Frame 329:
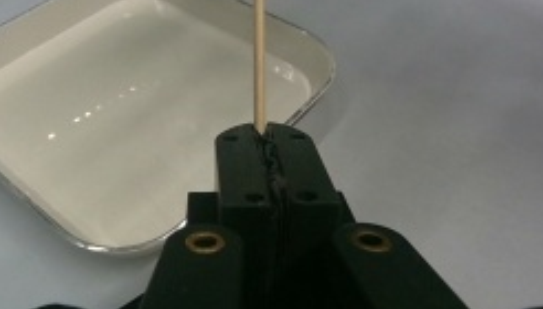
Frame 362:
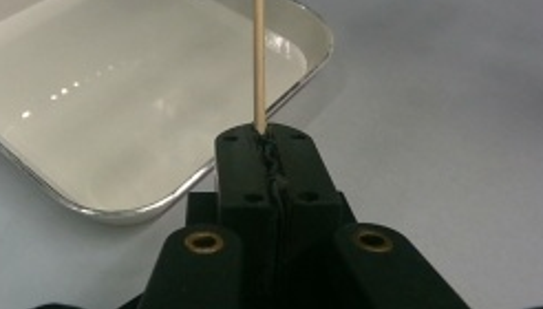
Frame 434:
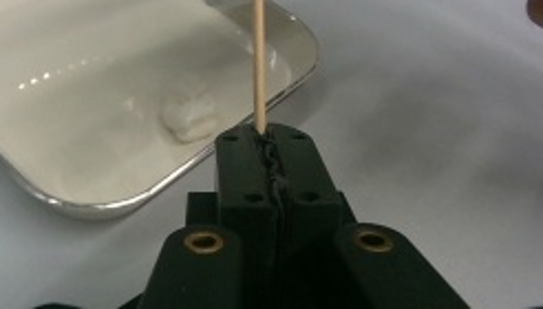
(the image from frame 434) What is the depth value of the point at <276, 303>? 8.2 cm
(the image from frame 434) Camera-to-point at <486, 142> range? 24.5 cm
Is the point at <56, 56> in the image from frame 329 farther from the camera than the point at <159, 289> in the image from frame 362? yes
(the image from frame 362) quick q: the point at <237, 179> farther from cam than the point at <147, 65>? no
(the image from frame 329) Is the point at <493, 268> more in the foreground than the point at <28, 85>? yes
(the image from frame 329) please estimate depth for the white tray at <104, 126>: 21.1 cm
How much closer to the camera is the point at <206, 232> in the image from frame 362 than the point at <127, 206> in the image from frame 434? 7.2 cm
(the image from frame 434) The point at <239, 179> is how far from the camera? 8.7 cm
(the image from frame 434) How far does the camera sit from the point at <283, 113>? 21.8 cm
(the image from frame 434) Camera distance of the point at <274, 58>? 23.6 cm
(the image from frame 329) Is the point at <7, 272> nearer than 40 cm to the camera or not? yes
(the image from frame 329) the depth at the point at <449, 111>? 24.1 cm
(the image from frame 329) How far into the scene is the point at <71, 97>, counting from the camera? 22.1 cm
